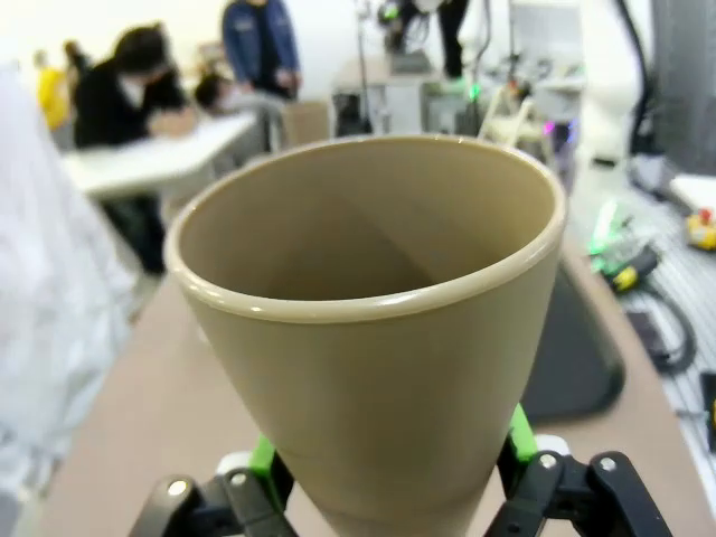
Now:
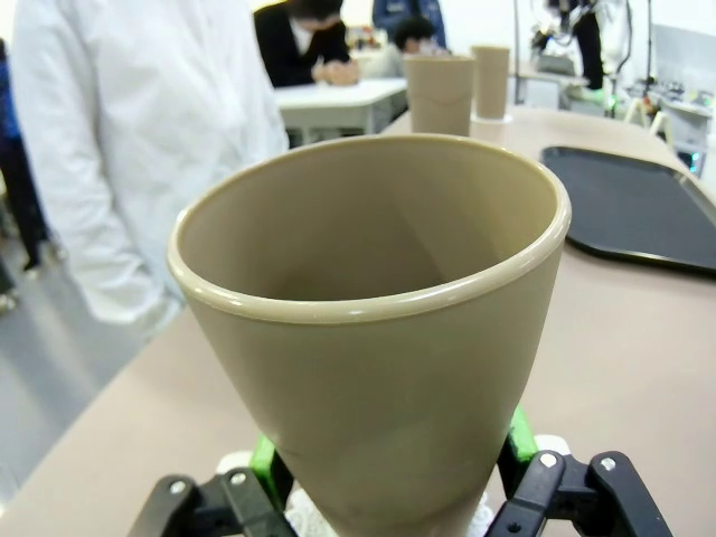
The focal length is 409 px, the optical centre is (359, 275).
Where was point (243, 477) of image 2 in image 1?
on the gripper
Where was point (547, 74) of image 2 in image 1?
[402, 75]
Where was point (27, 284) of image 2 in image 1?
out of view
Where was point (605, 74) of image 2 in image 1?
[464, 65]
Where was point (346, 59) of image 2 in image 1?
[179, 104]
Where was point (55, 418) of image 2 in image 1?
out of view
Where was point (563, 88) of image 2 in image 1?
[421, 88]
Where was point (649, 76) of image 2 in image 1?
[513, 54]
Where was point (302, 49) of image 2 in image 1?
[136, 106]
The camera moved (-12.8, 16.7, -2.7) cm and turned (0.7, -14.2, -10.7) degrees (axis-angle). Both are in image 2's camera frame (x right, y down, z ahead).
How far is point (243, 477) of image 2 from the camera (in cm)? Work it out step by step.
Same point in image 1: it moves with the camera, so can't triangulate
Estimated depth ≈ 9.2 cm
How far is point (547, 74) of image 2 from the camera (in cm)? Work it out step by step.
Same point in image 1: (402, 75)
Lens distortion: too large to triangulate
Estimated depth ≈ 175.6 cm
